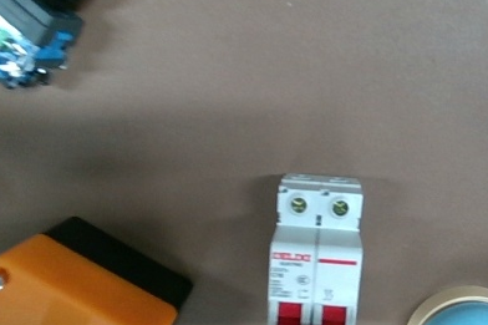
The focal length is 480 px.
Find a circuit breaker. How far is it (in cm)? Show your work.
Pixel: (316, 263)
Opposite edges: (270, 261), (361, 268)
Span in the image = √((361 - 270)² + (268 - 261)²) = 91 px
Physical span ≈ 3.5 cm
Depth = focal length · physical span / span in the image = 480 · 3.5 / 91 = 18.5 cm
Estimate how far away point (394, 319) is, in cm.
26.0
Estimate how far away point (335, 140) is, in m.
0.24
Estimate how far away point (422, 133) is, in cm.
23.4
